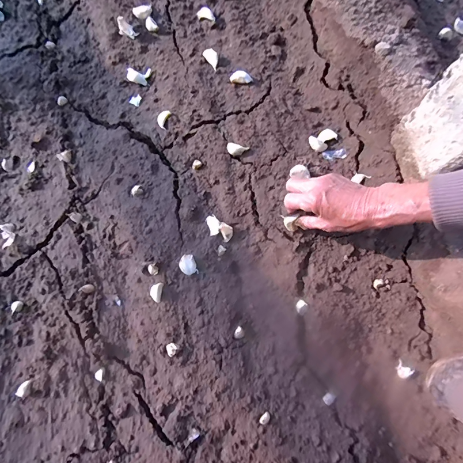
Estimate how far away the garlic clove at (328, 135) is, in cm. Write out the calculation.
Endpoints: (317, 138), (337, 133)
Real span ≈ 3.5 cm
Span in pixels = √((337 - 317)² + (138 - 133)²) = 21 px
Focal length ≈ 330 px
Depth = focal length × real span / span in pixels = 330 × 3.5 / 21 = 55.0 cm
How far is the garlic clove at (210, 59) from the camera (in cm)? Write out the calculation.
Endpoints: (202, 52), (216, 69)
Real span ≈ 4.1 cm
Span in pixels = √((216 - 202)² + (69 - 52)²) = 22 px
Depth = focal length × real span / span in pixels = 330 × 4.1 / 22 = 61.5 cm
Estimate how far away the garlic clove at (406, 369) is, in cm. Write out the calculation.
Endpoints: (398, 360), (414, 372)
Real span ≈ 2.9 cm
Span in pixels = √((414 - 398)² + (372 - 360)²) = 20 px
Depth = focal length × real span / span in pixels = 330 × 2.9 / 20 = 47.9 cm
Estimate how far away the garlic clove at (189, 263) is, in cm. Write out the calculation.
Endpoints: (188, 254), (188, 276)
Real span ≈ 3.5 cm
Span in pixels = 276 - 254 = 22 px
Depth = focal length × real span / span in pixels = 330 × 3.5 / 22 = 52.5 cm
